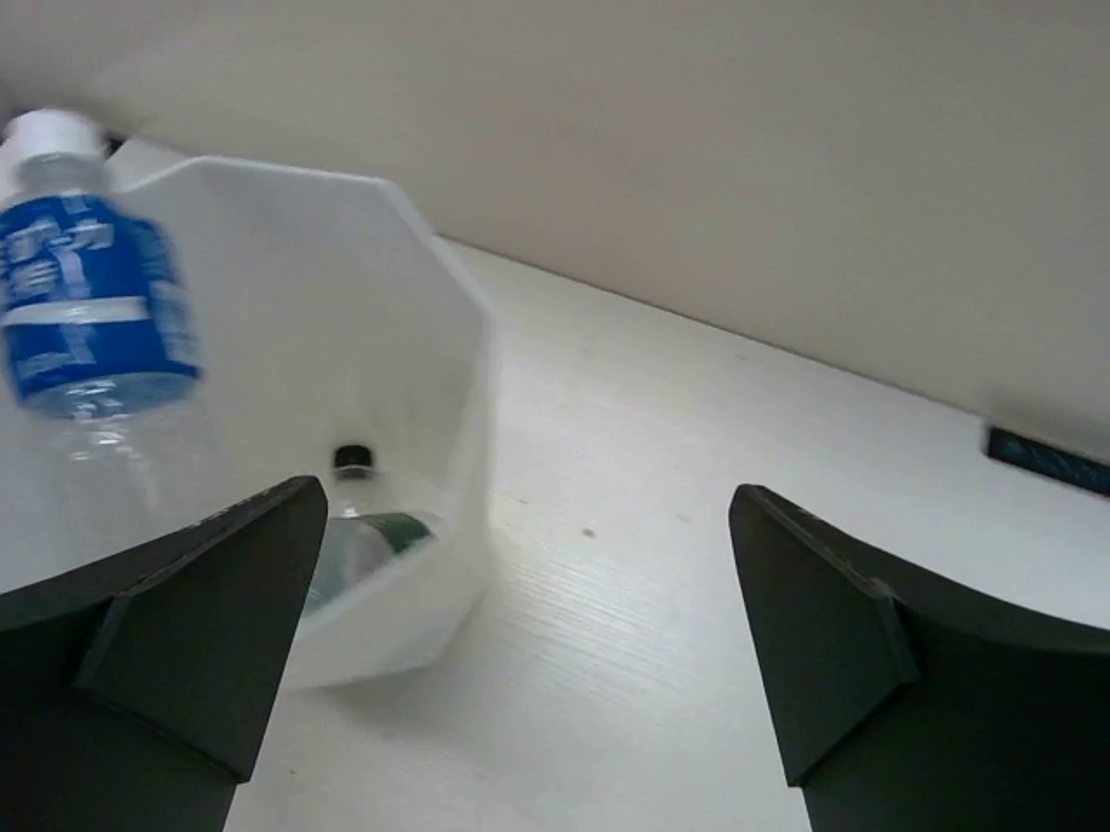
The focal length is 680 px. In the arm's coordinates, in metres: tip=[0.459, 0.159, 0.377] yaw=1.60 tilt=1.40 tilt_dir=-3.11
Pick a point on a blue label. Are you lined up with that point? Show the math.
Blue label: at (94, 293)
Spot straight below the gripper: (542, 707)
Offset right in the image ≈ -0.154 m
Offset up in the image ≈ 0.095 m
Image right, in the arm's axes = (cos(yaw), sin(yaw)) = (cos(1.60), sin(1.60)) = (-0.029, 1.000)
Image up, in the arm's axes = (-sin(yaw), cos(yaw)) = (-1.000, -0.029)
Move = offset right · image right + offset up · image up = -0.154 · (-0.029, 1.000) + 0.095 · (-1.000, -0.029) = (-0.091, -0.157) m
Target = tip + move = (0.459, 0.159) + (-0.091, -0.157) = (0.368, 0.002) m
Length of the move = √((-0.091)² + (-0.157)²) = 0.181 m
Lined up (within 0.02 m)? 0.181 ≥ 0.02, so no
